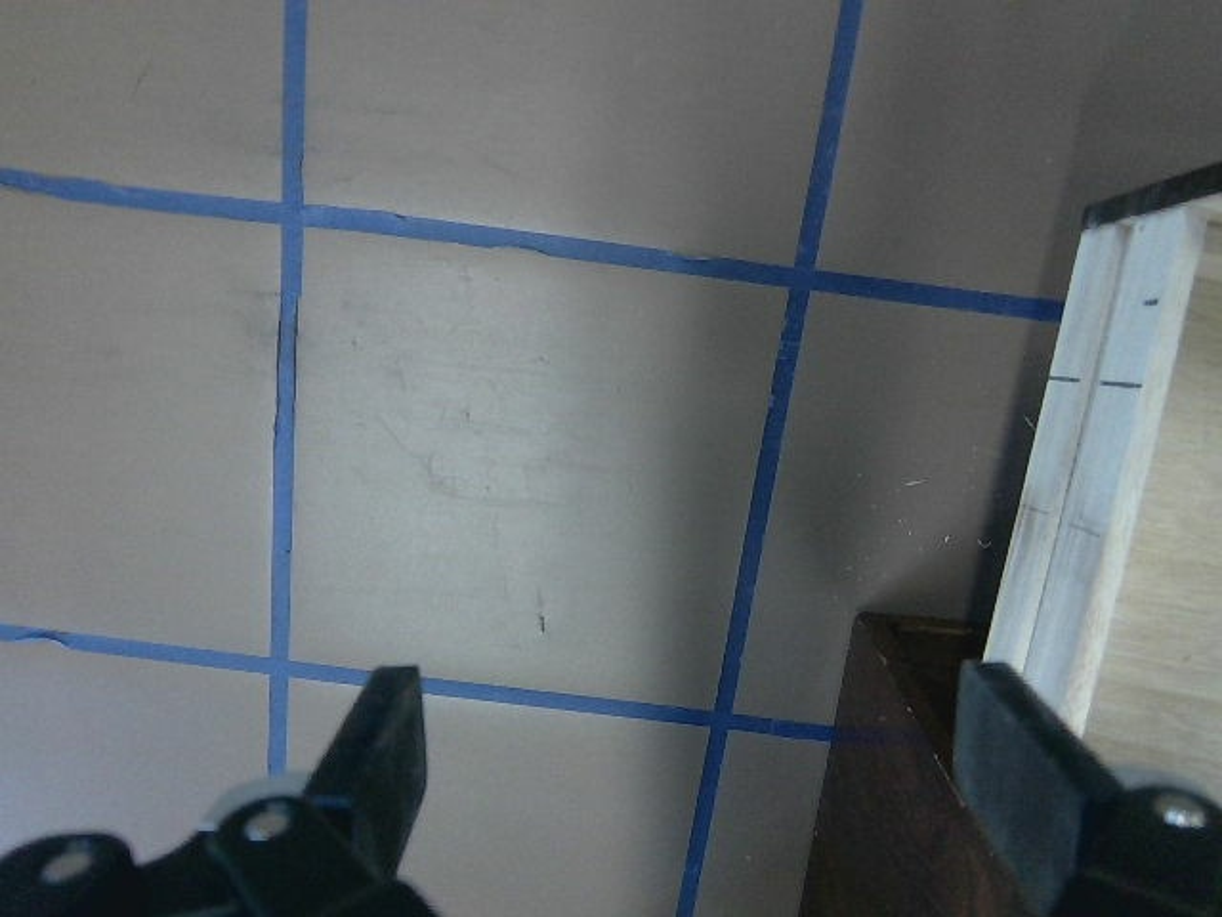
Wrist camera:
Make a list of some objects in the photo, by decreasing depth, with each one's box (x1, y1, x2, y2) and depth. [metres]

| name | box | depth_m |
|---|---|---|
| dark brown wooden box | [800, 615, 1029, 917] | 0.376 |
| white wooden box | [985, 164, 1222, 799] | 0.284 |

